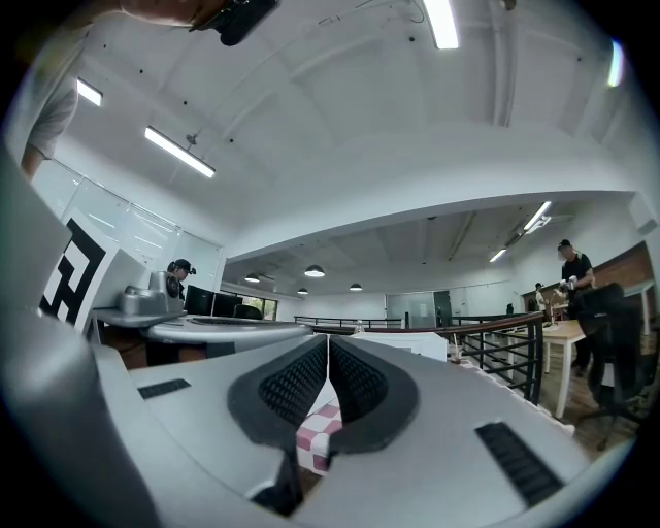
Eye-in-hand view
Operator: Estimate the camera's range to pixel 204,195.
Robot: Maybe 2.712 m.
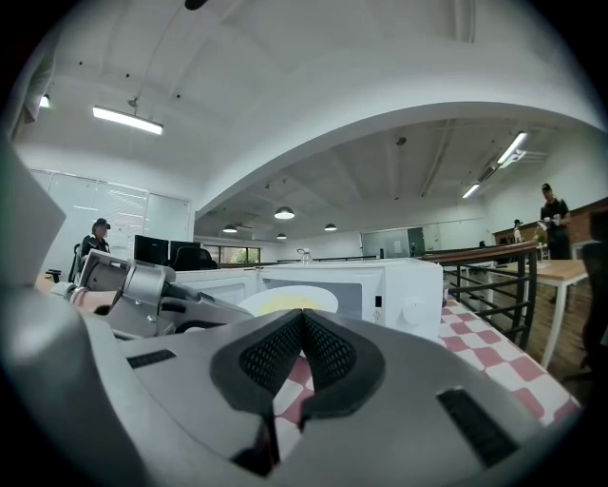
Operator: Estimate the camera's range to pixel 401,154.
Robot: Maybe 2.901 m.
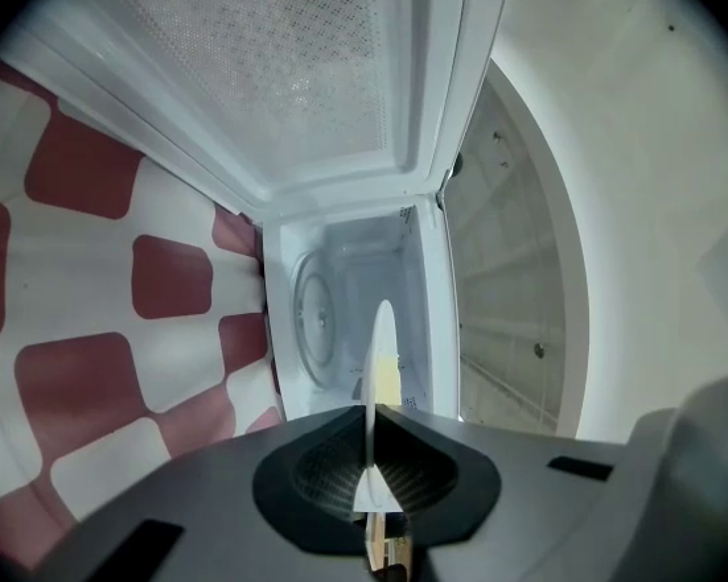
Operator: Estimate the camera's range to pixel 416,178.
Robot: Maybe 0.192 m.
